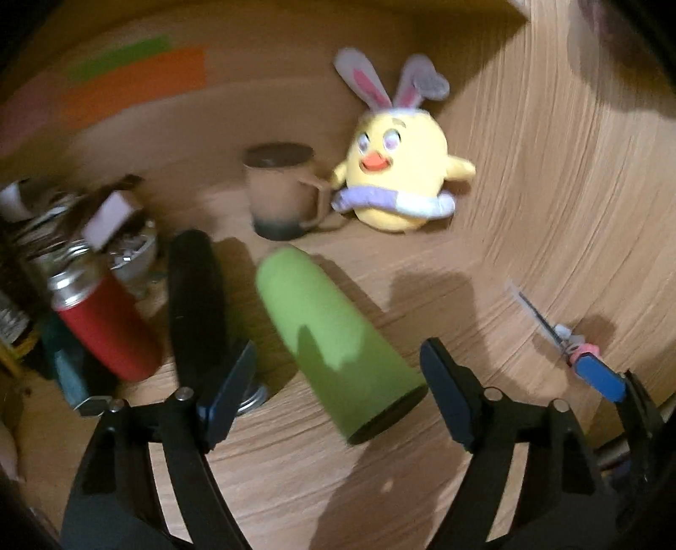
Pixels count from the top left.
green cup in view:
Yes
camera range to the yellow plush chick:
29.0 centimeters
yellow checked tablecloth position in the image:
Can't see any yellow checked tablecloth
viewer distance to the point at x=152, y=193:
28.0 centimeters
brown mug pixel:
x=281, y=191
